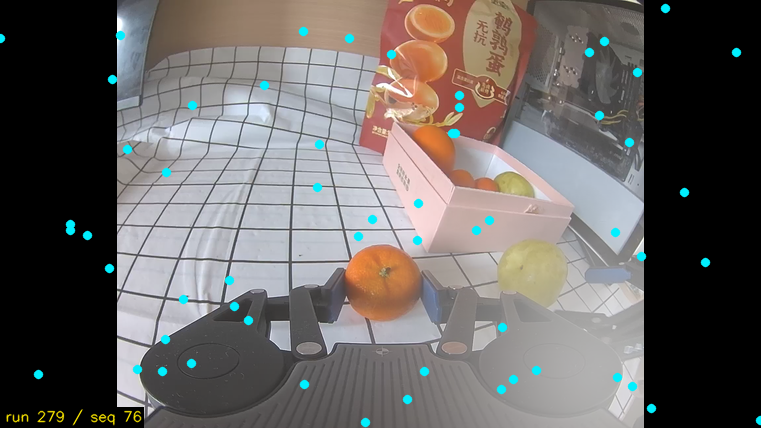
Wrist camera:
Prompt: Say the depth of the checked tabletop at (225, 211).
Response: I'd estimate 20.3 cm.

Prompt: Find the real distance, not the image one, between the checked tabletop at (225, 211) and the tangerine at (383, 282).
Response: About 17.4 cm.

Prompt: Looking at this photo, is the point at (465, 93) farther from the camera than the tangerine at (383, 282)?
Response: yes

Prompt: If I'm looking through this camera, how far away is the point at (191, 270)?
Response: Looks like 13.9 cm.

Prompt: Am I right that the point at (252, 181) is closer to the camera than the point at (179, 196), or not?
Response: no

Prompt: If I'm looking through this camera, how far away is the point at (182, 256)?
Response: 14.5 cm, roughly.

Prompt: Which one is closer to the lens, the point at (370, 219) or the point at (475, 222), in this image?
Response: the point at (475, 222)

